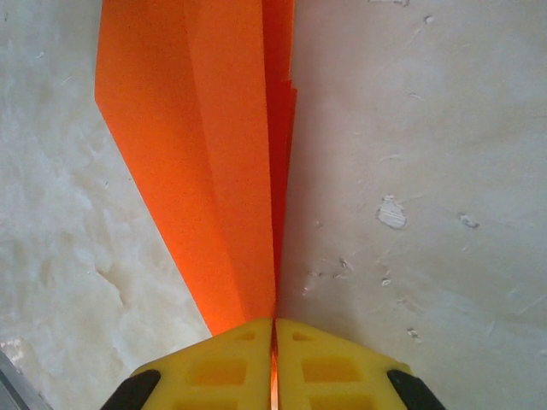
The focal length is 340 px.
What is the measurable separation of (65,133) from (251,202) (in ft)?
0.40

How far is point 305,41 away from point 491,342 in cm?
8.7

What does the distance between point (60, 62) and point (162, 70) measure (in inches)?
3.21

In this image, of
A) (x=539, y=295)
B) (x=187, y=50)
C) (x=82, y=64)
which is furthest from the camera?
(x=82, y=64)

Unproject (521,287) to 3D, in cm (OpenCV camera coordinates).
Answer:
(5.0, 1.6, 6.7)

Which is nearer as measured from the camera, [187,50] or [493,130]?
[493,130]

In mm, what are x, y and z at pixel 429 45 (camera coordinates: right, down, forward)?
(36, -37, 76)

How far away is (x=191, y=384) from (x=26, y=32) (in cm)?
22.2

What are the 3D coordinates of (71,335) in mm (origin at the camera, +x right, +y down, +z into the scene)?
(-98, 61, 161)

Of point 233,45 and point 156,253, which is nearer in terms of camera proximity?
point 233,45

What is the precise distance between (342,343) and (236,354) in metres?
0.02

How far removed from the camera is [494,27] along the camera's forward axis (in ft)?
0.23

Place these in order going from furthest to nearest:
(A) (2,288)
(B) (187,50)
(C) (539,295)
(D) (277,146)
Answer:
(A) (2,288) > (B) (187,50) > (D) (277,146) > (C) (539,295)

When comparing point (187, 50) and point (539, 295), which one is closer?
point (539, 295)

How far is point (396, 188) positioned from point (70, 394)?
0.18m

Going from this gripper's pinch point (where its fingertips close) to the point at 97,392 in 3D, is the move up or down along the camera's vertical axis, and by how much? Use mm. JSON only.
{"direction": "down", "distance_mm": 47}

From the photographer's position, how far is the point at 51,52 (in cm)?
17.3

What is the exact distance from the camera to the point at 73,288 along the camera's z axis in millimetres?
160

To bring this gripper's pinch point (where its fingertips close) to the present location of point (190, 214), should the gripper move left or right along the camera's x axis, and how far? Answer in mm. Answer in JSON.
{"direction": "left", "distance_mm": 30}

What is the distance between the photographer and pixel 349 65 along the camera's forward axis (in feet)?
0.28

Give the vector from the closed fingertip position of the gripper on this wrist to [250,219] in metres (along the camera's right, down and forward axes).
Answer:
(-0.007, -0.032, 0.007)

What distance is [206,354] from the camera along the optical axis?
0.233 ft

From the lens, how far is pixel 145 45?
0.430ft

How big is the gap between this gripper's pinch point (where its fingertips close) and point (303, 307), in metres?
0.01

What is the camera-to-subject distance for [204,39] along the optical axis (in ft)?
0.36

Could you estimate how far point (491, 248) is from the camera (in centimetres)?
7.0

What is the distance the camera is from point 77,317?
15.8cm
